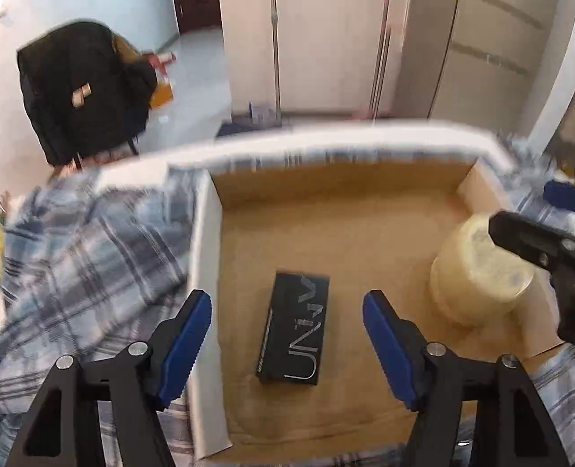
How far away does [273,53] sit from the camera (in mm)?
1188

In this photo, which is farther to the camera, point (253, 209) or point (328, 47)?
point (328, 47)

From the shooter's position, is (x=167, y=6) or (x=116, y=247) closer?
(x=116, y=247)

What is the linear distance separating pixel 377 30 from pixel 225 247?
1429mm

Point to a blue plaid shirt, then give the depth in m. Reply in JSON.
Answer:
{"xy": [78, 260], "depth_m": 0.180}

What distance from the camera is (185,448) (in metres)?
0.124

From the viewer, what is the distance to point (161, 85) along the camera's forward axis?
5.429 feet

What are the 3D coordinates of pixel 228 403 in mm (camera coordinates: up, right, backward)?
(-102, -35, -139)

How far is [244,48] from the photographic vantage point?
3.813ft

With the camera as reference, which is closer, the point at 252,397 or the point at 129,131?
the point at 252,397

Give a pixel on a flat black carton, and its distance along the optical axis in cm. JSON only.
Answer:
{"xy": [293, 339], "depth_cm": 14.7}

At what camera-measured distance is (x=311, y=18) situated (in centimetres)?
102.3

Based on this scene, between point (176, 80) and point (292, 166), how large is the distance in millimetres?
2491

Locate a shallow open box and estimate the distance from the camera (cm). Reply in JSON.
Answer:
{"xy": [340, 234], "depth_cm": 20.8}

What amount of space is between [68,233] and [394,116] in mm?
1621

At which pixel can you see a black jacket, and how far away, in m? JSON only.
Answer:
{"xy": [78, 91], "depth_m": 0.777}

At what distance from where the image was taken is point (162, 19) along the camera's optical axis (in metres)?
2.424

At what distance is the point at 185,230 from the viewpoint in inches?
8.33

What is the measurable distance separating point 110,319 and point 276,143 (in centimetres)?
23.3

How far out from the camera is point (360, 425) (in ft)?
0.433

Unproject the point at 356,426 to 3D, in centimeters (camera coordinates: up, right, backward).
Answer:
(-11.6, 4.1, -13.2)
